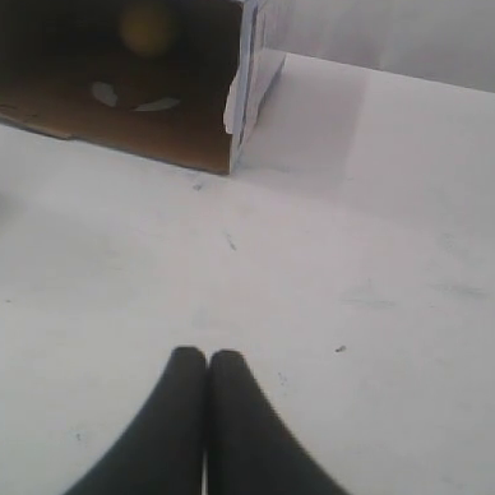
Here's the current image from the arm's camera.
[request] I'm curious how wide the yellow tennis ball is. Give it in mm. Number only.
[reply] 59
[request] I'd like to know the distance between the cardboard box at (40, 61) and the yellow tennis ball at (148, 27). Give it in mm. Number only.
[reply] 117
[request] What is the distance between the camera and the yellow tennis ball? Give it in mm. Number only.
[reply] 647
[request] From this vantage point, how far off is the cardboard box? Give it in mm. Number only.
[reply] 609
